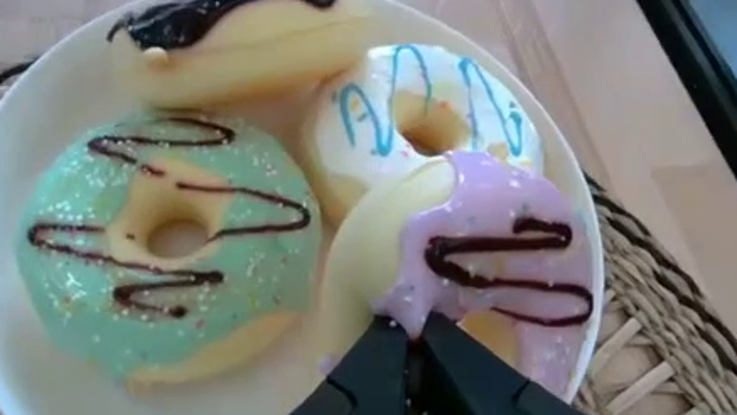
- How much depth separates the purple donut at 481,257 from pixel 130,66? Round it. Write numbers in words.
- Four centimetres.
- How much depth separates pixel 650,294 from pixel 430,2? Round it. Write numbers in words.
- Seven centimetres.
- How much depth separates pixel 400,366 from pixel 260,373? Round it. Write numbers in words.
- Eight centimetres.
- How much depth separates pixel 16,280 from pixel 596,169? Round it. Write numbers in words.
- Ten centimetres.
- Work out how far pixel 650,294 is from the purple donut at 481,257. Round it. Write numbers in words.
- Thirteen centimetres.
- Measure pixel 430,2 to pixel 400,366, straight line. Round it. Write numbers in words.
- Twenty-three centimetres.
